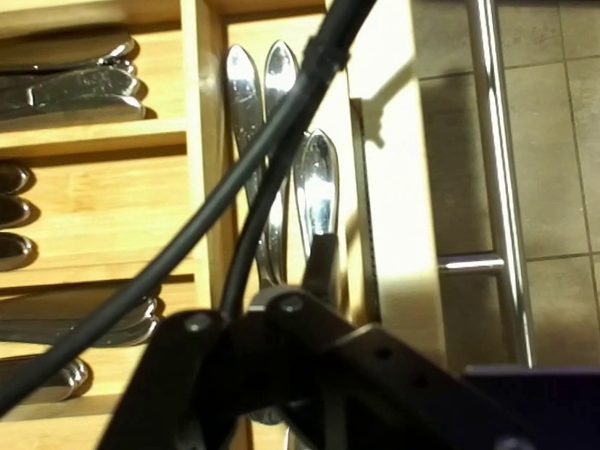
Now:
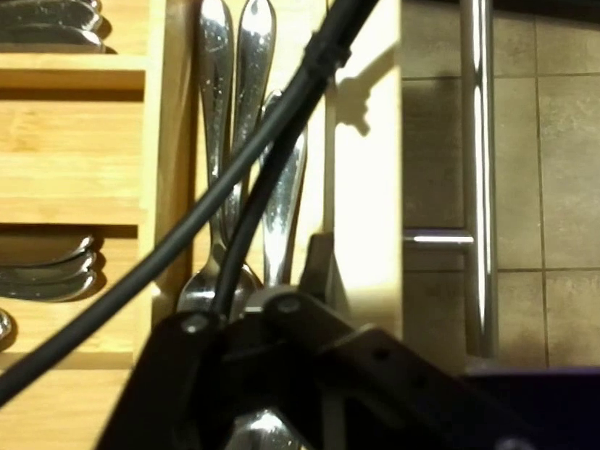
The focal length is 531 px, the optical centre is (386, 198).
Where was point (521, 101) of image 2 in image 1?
[552, 88]
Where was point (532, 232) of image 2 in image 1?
[575, 218]
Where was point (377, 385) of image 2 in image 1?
on the gripper
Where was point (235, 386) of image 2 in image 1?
on the gripper
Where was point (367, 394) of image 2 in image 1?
on the gripper
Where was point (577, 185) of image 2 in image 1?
out of view
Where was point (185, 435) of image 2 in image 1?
on the gripper
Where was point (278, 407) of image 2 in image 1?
on the gripper
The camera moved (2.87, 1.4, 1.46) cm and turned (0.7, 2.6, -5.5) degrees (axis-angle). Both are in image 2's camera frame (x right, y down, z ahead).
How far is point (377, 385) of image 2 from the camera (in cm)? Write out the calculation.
In image 1: it moves with the camera, so can't triangulate
Depth by eye ≈ 8.4 cm
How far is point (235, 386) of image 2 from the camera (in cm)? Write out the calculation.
In image 1: it moves with the camera, so can't triangulate
Depth by eye ≈ 11.2 cm
